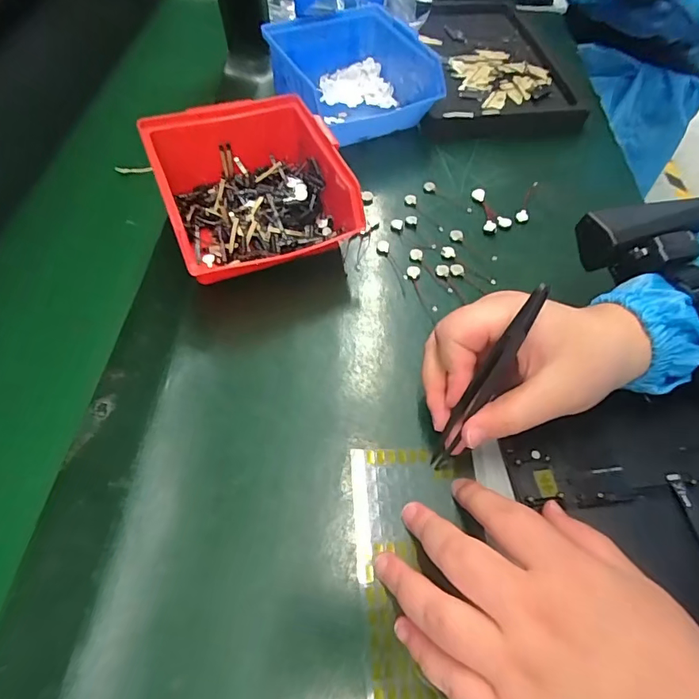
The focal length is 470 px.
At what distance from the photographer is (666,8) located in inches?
17.99

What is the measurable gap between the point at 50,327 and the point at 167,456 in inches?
31.18

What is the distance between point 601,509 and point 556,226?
0.220 m

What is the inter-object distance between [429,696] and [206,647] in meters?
0.104

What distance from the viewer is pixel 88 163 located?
0.817m

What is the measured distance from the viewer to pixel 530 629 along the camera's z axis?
0.591 feet

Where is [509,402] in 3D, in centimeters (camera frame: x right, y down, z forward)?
(8.2, 2.7, 24.0)

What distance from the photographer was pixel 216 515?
25.2 cm

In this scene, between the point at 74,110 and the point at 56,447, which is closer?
the point at 74,110

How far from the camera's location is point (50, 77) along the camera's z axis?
71.1cm

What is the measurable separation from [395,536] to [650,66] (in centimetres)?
69.1

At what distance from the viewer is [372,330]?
1.039ft

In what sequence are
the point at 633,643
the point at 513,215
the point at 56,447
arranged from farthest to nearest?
the point at 56,447, the point at 513,215, the point at 633,643

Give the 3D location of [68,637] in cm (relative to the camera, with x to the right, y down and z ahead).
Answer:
(-12.6, 13.0, 21.0)

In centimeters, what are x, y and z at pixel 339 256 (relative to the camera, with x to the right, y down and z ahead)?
(-0.7, -7.0, 35.3)

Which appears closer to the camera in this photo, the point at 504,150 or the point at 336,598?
the point at 336,598

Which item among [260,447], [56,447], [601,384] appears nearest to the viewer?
[601,384]

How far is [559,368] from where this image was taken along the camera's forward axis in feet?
0.771

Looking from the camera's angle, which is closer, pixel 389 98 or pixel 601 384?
pixel 601 384

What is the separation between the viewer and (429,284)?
339 mm

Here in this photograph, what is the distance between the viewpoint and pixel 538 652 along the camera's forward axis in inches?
6.92

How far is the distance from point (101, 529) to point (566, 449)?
0.254 meters

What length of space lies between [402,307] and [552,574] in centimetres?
19.0
